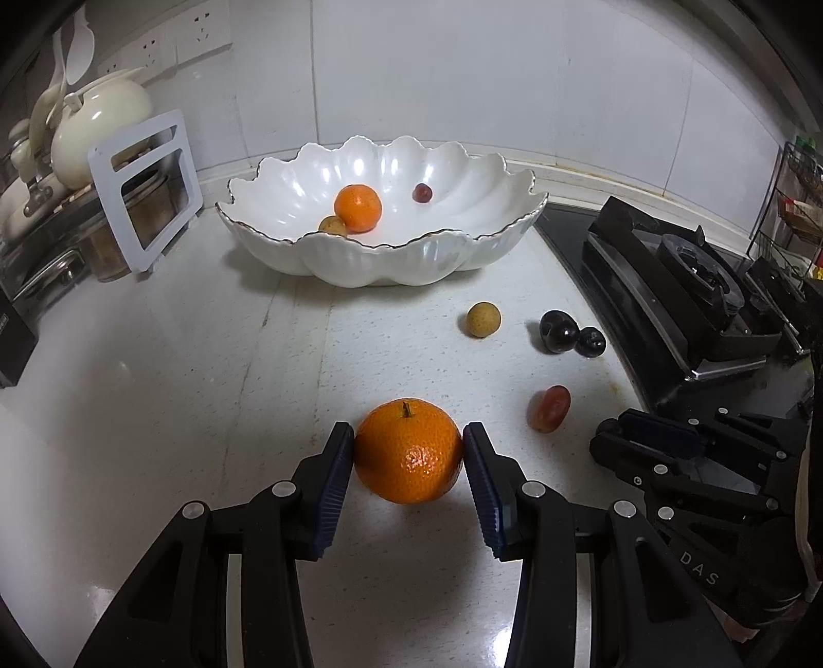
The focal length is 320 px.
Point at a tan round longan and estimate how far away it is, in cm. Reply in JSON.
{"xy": [484, 320], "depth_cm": 19.4}
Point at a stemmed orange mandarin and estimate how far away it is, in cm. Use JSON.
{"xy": [408, 449], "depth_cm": 10.9}
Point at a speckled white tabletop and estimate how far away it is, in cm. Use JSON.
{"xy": [170, 370], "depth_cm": 18.1}
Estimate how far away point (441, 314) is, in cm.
21.9
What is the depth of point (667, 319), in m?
0.199
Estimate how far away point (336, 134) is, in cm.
34.2
